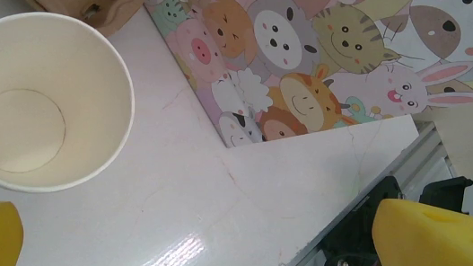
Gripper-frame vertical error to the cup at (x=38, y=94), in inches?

Down by 1.9 in.

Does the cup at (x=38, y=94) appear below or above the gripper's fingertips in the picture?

Above.

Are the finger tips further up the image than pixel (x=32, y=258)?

Yes.

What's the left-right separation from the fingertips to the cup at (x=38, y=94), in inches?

Left by 4.6 in.

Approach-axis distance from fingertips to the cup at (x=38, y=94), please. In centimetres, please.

Roughly 16.6 cm.

